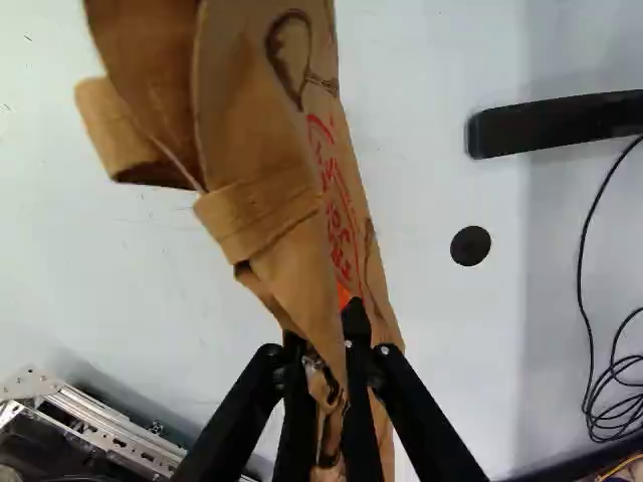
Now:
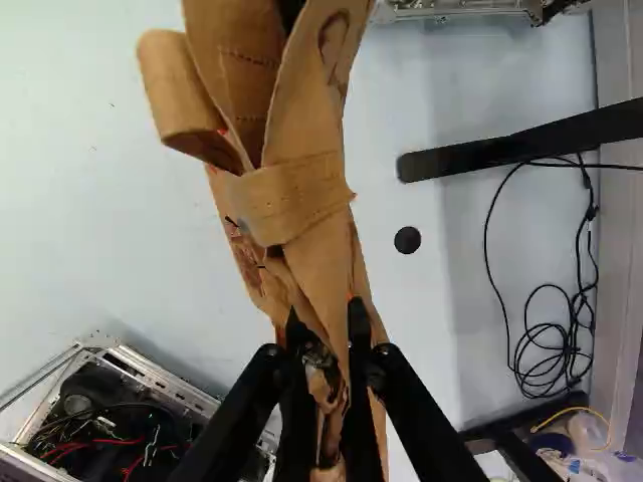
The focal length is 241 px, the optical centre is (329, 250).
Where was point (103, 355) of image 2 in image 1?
[39, 406]
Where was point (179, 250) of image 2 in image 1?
[133, 260]
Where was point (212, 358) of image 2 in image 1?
[191, 402]
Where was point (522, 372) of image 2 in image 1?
[595, 414]
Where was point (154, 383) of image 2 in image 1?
[110, 440]
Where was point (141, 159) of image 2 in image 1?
[66, 120]
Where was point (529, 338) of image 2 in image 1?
[612, 374]
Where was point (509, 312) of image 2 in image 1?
[596, 342]
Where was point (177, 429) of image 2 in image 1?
out of view
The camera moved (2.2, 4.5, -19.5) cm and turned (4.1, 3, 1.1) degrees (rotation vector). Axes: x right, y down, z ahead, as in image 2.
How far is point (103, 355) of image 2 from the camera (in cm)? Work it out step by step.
Same point in image 1: (39, 406)
Lens distortion: too large to triangulate
Depth by eye: about 49.0 cm
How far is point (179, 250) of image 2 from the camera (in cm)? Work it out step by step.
Same point in image 1: (133, 260)
Lens distortion: small
Without the rotation = (133, 260) rotated by (-4.1, -3, -1.1) degrees = (110, 282)
Disparity in x = 110 - 179 = -69 px
Pixels from centre = 110 - 329 = -219 px
Depth = (focal length * move right - pixels from centre * move ahead) / disparity = (241 * 2.2 - (-219) * (-19.5)) / (-69) = (530.2 - 4270.5) / (-69) = -3740.3 / (-69) = 54.2 cm
